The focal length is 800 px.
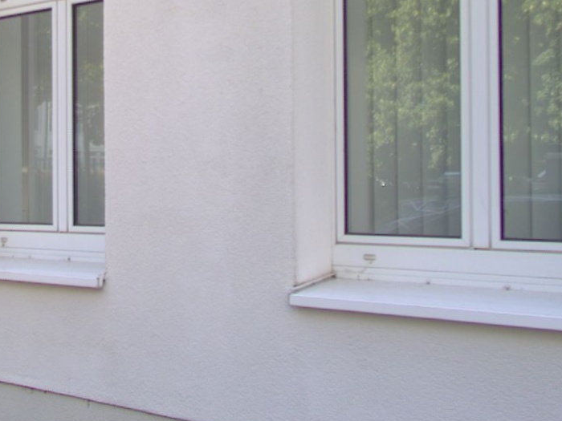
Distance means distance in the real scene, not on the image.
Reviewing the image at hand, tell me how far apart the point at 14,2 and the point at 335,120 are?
6.38ft

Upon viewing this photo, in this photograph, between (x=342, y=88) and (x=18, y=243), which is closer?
(x=342, y=88)

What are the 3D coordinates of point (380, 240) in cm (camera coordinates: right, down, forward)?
(37, 11, 331)

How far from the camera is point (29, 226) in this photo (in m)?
4.62

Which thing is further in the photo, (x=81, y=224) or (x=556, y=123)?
(x=81, y=224)

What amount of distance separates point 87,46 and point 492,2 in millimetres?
1985

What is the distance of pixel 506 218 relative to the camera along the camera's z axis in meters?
3.12

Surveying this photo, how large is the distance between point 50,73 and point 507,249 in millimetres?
2782

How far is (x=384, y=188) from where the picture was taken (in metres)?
3.63

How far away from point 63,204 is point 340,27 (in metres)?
2.14

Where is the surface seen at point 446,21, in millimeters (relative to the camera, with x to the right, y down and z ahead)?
(709, -813, 3698)

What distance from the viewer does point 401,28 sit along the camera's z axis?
375cm

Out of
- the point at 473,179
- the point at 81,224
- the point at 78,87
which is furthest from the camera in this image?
the point at 78,87

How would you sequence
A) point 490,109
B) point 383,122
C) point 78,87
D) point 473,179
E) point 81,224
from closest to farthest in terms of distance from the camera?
point 490,109 < point 383,122 < point 473,179 < point 81,224 < point 78,87

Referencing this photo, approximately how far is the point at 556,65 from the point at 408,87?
564mm

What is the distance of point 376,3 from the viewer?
356 cm

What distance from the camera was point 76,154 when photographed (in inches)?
178

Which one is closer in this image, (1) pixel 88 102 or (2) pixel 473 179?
(2) pixel 473 179

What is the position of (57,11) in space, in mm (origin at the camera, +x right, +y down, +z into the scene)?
(-1134, -989, 3929)

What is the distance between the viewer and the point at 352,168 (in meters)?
3.31

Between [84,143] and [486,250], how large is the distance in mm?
1979

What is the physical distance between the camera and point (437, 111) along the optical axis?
3.65 metres

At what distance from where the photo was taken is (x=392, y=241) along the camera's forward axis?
3.30 metres
